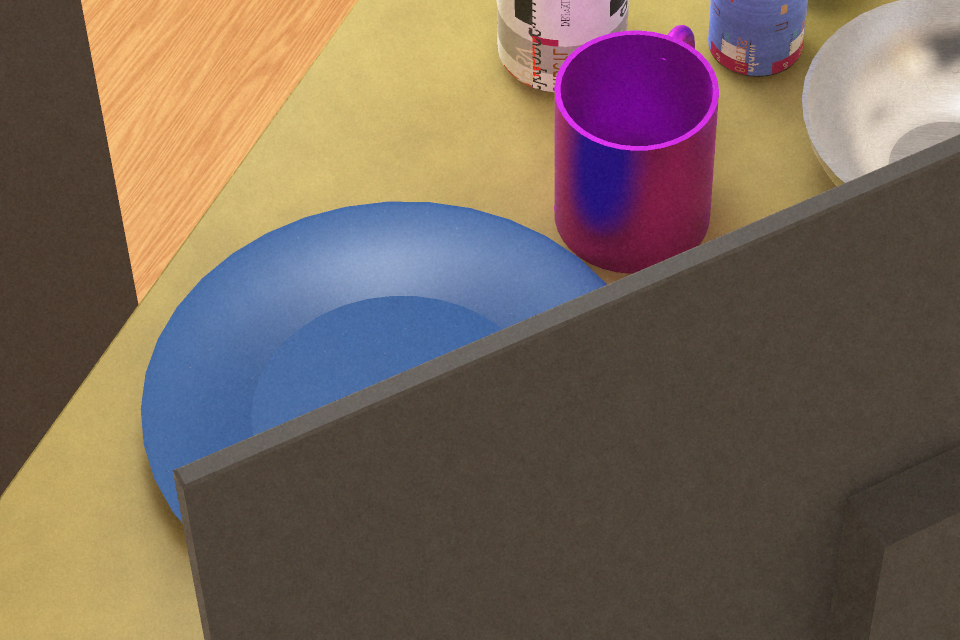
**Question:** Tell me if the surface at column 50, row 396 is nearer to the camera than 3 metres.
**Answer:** Yes

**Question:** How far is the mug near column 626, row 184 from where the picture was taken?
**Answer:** 1.37 metres

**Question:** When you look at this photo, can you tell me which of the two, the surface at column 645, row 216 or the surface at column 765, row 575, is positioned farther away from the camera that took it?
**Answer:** The surface at column 645, row 216

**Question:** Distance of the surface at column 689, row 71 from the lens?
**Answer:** 1.40 metres

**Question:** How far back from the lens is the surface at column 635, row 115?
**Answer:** 1.45 metres

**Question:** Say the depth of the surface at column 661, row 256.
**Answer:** 1.42 metres

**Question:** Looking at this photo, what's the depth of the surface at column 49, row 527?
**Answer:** 1.33 metres

